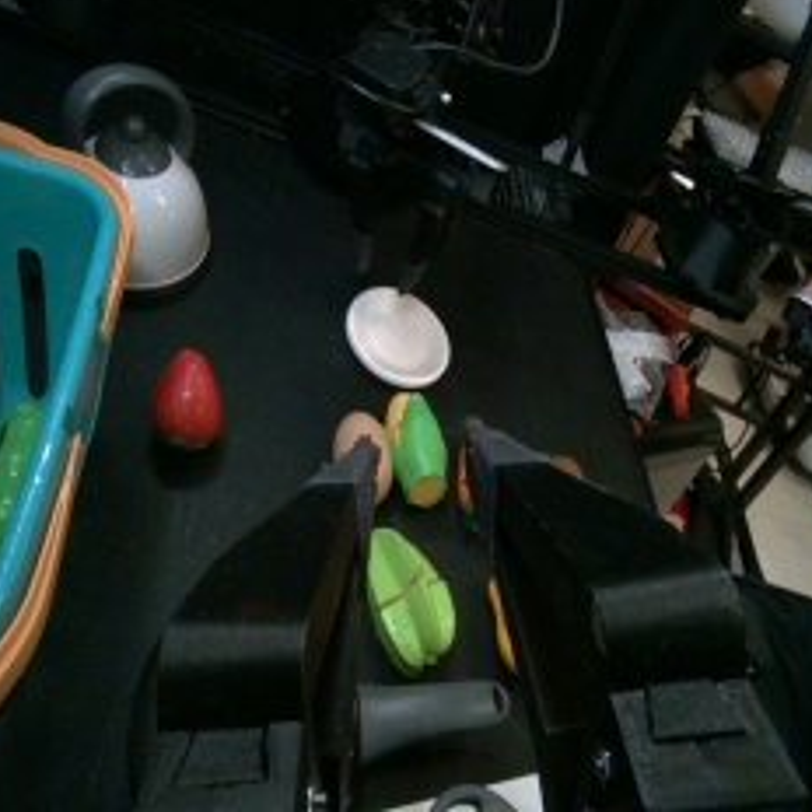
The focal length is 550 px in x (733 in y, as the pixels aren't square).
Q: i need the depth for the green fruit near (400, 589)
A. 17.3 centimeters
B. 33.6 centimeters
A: B
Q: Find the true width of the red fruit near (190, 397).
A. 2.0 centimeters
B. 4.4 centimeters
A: B
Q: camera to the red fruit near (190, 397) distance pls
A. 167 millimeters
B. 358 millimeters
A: B
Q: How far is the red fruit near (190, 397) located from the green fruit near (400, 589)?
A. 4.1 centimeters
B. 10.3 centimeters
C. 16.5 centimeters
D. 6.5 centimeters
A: C
